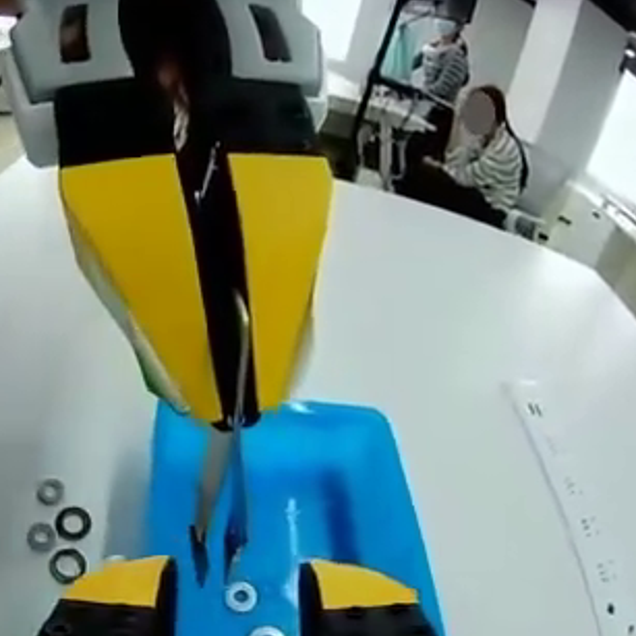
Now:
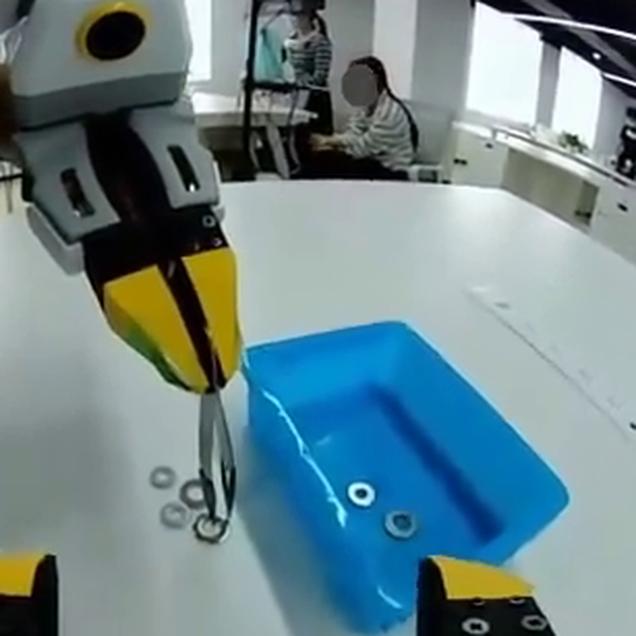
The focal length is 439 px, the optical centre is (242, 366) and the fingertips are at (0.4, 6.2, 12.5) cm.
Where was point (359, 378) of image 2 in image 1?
[316, 459]
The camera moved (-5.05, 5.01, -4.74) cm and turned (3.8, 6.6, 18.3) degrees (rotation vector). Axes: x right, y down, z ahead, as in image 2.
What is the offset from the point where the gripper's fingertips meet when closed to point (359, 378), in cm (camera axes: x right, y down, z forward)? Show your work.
Match in image 1: (316, 459)
Lens distortion: small
Corrected for the turn = (316, 459) rotated by (-3.8, -6.6, -18.3) degrees = (296, 468)
Disparity in y = 468 − 378 = 90 px
Pixels from centre = 468 − 366 = 102 px
Depth = (focal length × move down − pixels from centre × move ahead) ÷ disparity = (439 × 5.01 − 102 × (-4.74)) ÷ 90 = (2199.39 − (-483.48)) ÷ 90 = 2682.87 ÷ 90 = 29.8 cm
Right of the camera ≈ 8.1 cm
Down from the camera ≈ 0.8 cm
From the fingertips = (right, down, depth) − fingertips = (8.1, 0.8, 29.8) − (0.4, 6.2, 12.5) = (7.7, -5.4, 17.3) cm
Would the fingertips close on that exact spot? no
